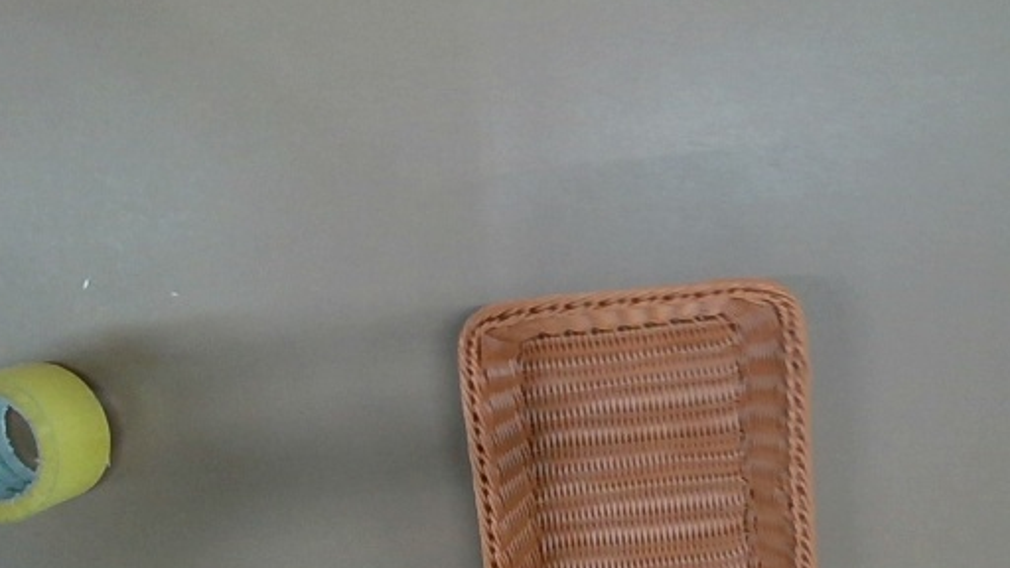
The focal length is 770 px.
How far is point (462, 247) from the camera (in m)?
0.588
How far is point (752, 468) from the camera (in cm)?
60.8
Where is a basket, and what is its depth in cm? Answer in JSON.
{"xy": [636, 417], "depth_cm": 60.8}
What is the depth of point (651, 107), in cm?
57.2
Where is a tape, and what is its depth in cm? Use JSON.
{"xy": [36, 421], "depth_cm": 55.2}
